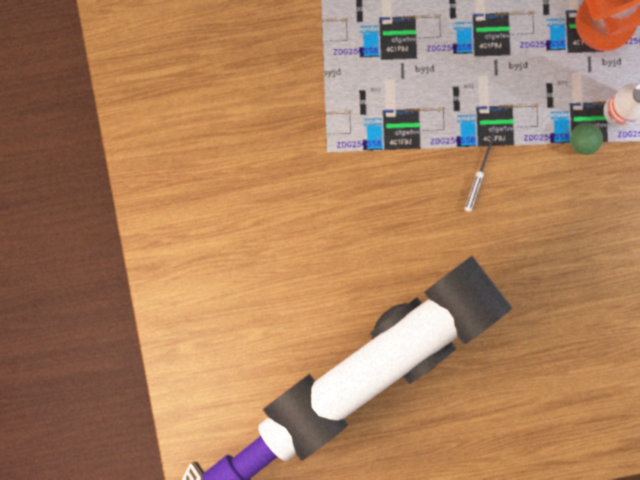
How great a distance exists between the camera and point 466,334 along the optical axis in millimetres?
2850

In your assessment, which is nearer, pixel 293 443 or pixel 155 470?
pixel 293 443

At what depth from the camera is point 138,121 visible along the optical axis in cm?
316.3

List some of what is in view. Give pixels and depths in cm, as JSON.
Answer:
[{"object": "ball", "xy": [586, 138], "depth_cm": 309.7}]

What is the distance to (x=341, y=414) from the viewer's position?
292.1cm

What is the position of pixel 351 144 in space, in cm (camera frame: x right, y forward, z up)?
(5.6, 315.7, 16.9)

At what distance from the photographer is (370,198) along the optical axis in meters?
3.15

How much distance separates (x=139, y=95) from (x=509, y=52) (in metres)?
0.66

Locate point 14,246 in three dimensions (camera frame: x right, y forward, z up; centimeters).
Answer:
(-67.1, 391.7, -1.4)

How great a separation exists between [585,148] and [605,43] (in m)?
0.19

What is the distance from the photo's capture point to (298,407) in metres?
2.91

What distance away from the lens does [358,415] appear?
10.275ft

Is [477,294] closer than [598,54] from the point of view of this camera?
Yes

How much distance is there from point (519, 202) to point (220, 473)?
71.5cm

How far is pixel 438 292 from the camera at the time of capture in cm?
284.8

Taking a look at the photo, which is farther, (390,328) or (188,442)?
(188,442)

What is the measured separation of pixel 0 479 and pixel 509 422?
129.6 cm

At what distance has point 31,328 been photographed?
3.91 meters
